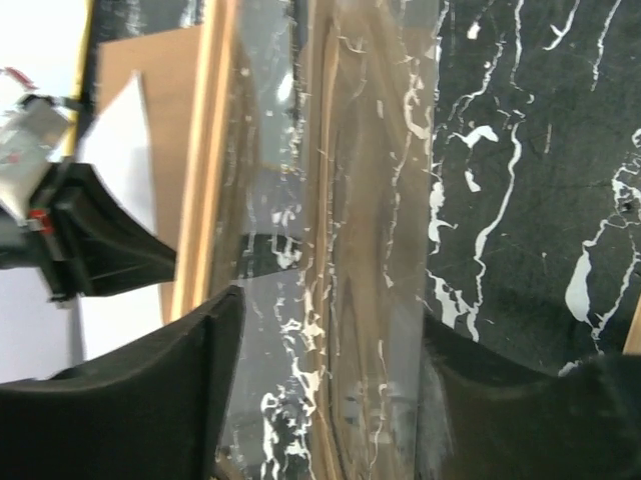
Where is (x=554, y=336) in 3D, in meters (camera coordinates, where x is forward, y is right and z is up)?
(0.169, 0.093, -0.038)

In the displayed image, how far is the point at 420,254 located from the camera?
21.6 centimetres

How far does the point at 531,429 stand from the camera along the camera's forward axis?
0.047m

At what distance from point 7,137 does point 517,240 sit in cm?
28.8

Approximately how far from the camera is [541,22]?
6.76 inches

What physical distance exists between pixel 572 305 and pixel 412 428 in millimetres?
104

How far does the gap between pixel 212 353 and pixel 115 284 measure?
0.289 m

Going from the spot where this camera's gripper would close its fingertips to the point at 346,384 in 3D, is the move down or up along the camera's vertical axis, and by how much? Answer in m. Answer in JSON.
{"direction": "down", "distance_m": 0.066}

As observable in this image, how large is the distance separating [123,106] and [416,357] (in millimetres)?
517

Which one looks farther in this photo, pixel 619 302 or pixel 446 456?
pixel 619 302

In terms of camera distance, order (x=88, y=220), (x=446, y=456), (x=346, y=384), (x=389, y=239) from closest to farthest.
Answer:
(x=446, y=456), (x=389, y=239), (x=346, y=384), (x=88, y=220)

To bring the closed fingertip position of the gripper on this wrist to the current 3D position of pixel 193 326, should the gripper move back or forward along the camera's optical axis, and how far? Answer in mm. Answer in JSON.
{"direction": "back", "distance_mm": 47}

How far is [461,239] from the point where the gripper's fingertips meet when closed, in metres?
0.087

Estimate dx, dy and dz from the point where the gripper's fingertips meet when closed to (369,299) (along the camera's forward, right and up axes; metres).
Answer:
(0.092, 0.030, -0.014)

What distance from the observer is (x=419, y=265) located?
0.217m

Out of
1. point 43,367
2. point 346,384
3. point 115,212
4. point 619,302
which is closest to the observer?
point 619,302

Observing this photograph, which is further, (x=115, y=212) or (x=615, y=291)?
(x=115, y=212)

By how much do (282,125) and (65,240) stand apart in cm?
17.6

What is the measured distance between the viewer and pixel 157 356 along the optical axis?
0.275 feet

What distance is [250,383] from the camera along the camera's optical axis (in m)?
0.329

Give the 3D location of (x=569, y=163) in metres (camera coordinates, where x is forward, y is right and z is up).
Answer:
(0.165, 0.097, 0.030)

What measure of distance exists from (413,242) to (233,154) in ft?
0.595

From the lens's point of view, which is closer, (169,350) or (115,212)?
(169,350)

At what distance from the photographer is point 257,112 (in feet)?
1.045

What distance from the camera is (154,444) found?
73mm

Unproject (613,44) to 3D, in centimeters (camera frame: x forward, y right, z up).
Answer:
(15.4, 10.6, 7.1)

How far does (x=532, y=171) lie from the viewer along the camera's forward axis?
0.574 ft
